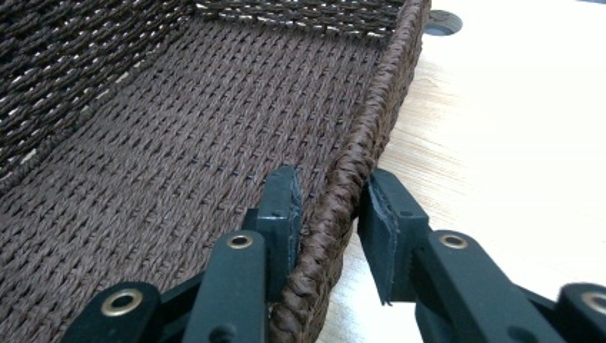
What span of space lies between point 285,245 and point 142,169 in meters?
0.190

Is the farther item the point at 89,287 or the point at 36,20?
the point at 36,20

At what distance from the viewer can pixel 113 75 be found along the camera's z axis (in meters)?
0.275

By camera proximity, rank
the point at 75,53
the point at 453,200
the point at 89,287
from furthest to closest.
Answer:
the point at 75,53 → the point at 453,200 → the point at 89,287

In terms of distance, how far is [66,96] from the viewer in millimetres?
246

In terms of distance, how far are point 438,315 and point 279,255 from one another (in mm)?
36

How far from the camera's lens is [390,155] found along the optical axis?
23.2cm

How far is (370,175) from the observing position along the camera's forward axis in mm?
95

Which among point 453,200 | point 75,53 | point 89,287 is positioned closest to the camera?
point 89,287

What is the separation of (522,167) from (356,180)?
188mm

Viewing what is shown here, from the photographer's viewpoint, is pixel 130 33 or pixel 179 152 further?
pixel 130 33

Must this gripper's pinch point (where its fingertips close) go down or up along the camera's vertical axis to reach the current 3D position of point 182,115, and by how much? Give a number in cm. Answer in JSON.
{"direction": "up", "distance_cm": 5.2}

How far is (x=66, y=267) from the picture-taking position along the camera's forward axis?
188 mm

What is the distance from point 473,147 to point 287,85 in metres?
0.152

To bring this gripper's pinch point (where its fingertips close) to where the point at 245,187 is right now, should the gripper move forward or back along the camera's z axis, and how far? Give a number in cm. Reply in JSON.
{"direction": "forward", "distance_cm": 9.5}

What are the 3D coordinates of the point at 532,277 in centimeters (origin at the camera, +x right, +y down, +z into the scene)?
(13.1, 6.1, 17.6)

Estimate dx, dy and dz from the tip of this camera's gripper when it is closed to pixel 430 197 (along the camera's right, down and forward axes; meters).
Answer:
(0.078, 0.012, 0.098)

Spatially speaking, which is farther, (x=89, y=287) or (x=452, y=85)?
(x=452, y=85)

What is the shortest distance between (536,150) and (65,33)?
1.184 feet

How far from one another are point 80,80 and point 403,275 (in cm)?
28.9

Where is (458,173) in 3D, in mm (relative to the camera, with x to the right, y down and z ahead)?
(110, 2, 218)

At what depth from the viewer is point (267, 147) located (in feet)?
0.740

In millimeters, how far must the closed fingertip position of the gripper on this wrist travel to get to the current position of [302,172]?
98

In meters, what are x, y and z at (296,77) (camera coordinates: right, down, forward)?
(-0.005, -0.079, 0.262)

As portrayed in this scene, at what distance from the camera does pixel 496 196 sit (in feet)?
0.676

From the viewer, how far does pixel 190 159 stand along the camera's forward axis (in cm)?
22.6

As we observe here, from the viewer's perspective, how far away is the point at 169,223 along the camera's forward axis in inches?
7.77
